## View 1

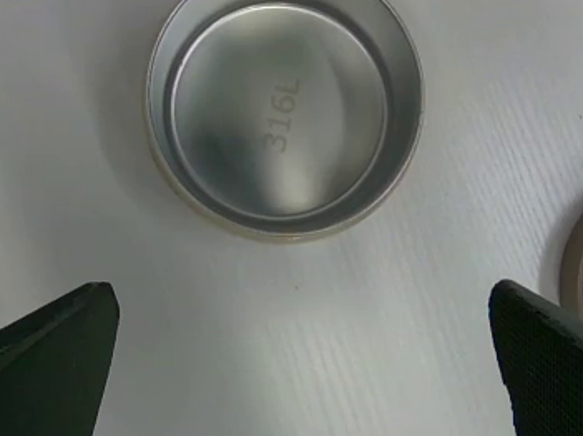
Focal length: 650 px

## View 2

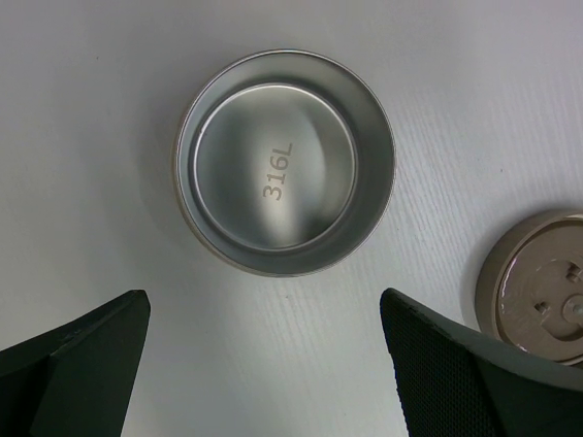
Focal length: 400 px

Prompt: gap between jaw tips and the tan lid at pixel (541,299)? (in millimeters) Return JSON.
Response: {"value_mm": 226}

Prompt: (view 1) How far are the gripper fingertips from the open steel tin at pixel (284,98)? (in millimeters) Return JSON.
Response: {"value_mm": 164}

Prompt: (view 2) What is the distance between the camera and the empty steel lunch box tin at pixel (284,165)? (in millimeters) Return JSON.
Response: {"value_mm": 241}

